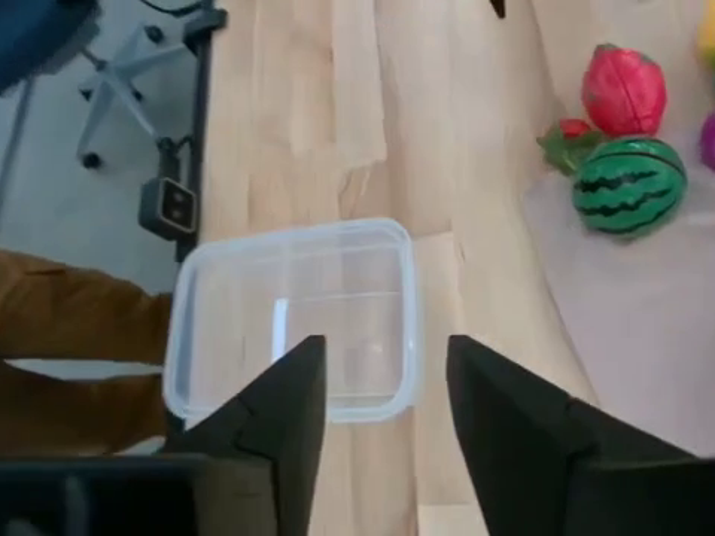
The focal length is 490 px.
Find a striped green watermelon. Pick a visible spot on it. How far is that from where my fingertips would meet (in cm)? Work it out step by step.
Where the fingertips would meet: pixel (395, 354), depth ≈ 10.9 cm
Striped green watermelon: pixel (630, 176), depth ≈ 27.6 cm
Ahead = object depth - fingertip depth = 27.6 - 10.9 = 16.7 cm
Right of the fingertips ≈ 15.2 cm
Down from the fingertips ≈ -7.3 cm
Total distance = √(ahead² + right² + down²) = √(16.7² + 15.2² + (-7.3)²) = 23.7 cm
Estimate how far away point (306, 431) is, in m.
0.077
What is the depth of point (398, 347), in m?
0.358
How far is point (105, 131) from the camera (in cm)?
190.7
